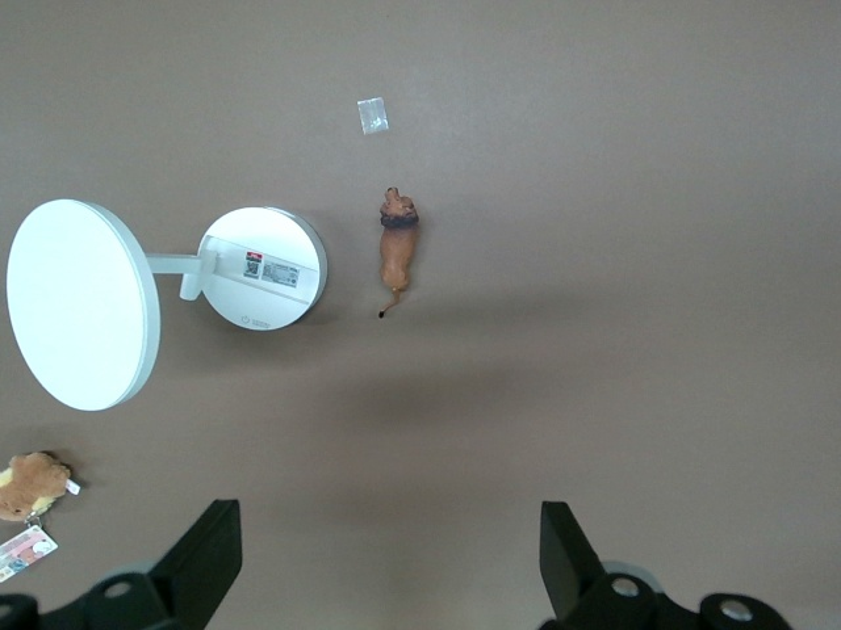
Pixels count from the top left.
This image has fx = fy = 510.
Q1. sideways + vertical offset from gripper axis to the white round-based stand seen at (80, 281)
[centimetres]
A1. left 18, up 7

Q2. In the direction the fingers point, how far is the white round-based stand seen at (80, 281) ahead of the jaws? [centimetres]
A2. 11

